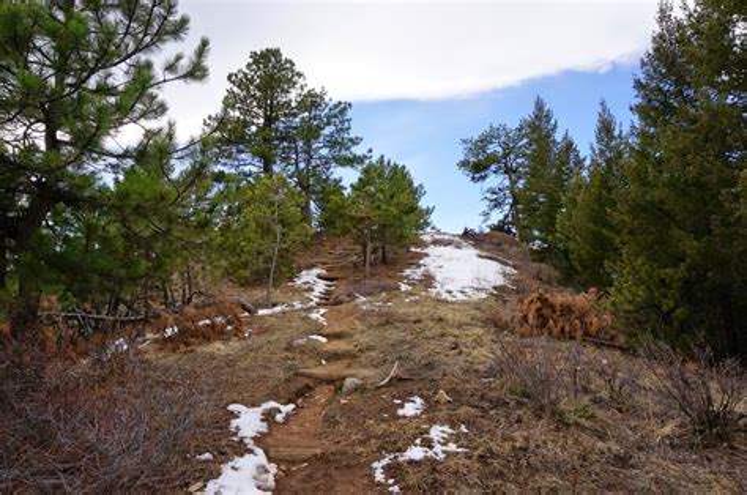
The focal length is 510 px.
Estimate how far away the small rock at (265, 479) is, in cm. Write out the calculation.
Edges: (265, 464), (265, 491)
Actual size ≈ 21.7 cm
Size in pixels = 491 − 464 = 27 px
Depth = focal length × actual size / size in pixels = 510 × 21.7 / 27 = 409.9 cm
